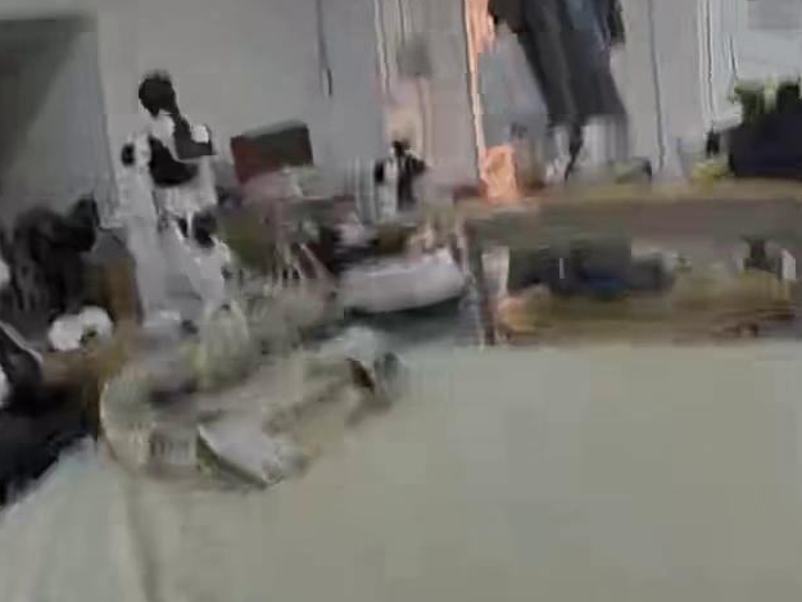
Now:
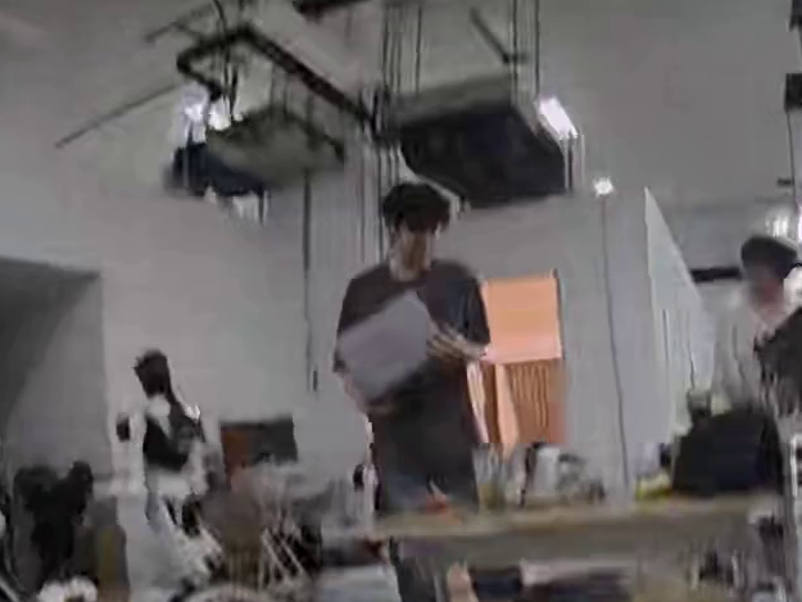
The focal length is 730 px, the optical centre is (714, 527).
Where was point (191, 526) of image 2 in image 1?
[205, 239]
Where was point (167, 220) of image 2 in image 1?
out of view
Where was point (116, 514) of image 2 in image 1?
[125, 240]
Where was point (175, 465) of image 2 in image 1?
[183, 182]
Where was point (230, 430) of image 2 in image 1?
[240, 143]
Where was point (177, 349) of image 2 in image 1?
[180, 69]
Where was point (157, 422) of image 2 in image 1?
[162, 143]
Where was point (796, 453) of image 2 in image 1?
out of view
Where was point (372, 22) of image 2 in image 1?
out of view
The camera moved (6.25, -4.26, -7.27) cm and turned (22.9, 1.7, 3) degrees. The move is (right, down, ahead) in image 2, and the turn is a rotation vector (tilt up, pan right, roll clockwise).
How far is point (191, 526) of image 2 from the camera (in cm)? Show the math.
Match in image 1: (205, 239)
Lens distortion: too large to triangulate
Estimated depth: about 307.9 cm
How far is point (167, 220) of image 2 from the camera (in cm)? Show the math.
Match in image 1: out of view, so can't triangulate
Estimated depth: about 402.4 cm
